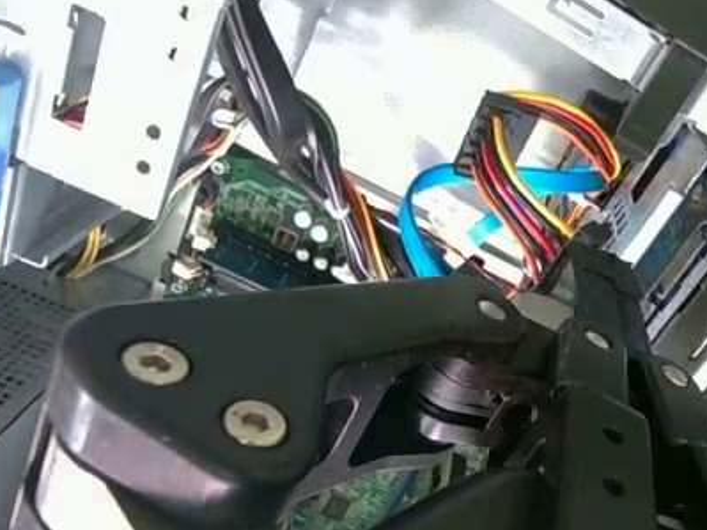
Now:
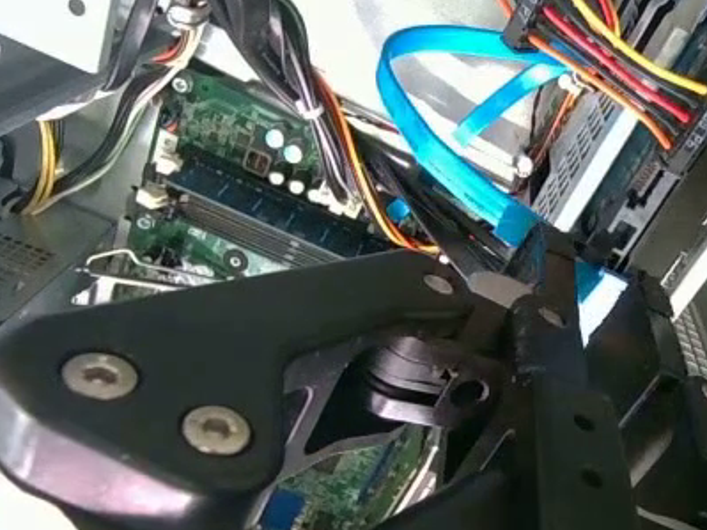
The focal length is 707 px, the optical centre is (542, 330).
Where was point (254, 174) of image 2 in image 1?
[282, 250]
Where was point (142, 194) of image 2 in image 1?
[178, 265]
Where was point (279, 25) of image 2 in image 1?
[313, 137]
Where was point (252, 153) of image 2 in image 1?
[281, 231]
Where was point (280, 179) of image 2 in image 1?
[306, 256]
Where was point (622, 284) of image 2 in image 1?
hidden
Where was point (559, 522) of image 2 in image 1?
on the gripper
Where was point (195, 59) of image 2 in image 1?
[233, 145]
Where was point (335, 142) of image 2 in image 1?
[359, 236]
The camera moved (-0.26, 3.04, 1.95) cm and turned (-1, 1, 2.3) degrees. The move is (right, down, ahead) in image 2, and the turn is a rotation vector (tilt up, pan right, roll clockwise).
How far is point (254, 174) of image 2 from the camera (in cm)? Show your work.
Match in image 1: (282, 250)
Lens distortion: small
Without the rotation = (282, 250) rotated by (1, -1, -2.3) degrees = (264, 248)
Disparity in y = 248 − 174 = 74 px
Pixels from centre = 248 − 330 = -82 px
Depth = (focal length × move down − pixels from centre × move ahead) / disparity = (707 × 3.04 − (-82) × 1.95) / 74 = (2149.28 − (-159.9)) / 74 = 2309.18 / 74 = 31.2 cm
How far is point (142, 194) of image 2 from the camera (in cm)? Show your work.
Match in image 1: (178, 265)
Lens distortion: small
Without the rotation = (178, 265) rotated by (1, -1, -2.3) degrees = (159, 267)
Disparity in y = 267 − 194 = 73 px
Pixels from centre = 267 − 330 = -63 px
Depth = (focal length × move down − pixels from centre × move ahead) / disparity = (707 × 3.04 − (-63) × 1.95) / 73 = (2149.28 − (-122.85)) / 73 = 2272.13 / 73 = 31.1 cm
